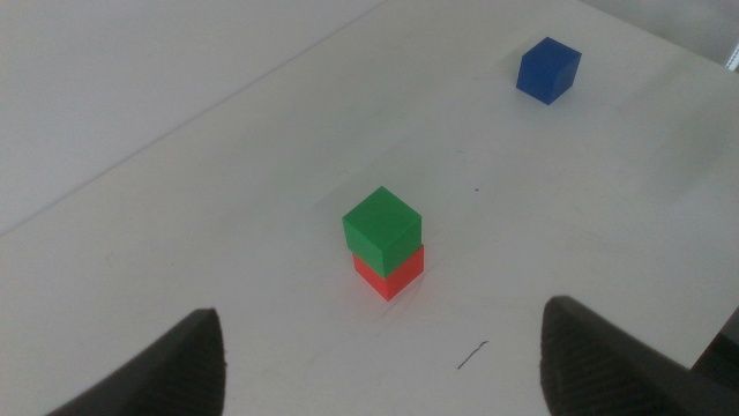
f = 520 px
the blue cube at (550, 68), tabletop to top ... 5.7 cm
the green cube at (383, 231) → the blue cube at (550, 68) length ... 33.5 cm
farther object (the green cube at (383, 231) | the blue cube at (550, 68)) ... The blue cube
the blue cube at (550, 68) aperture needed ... 7.3 cm
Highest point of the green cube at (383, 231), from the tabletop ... 10.5 cm
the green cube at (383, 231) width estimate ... 6.9 cm
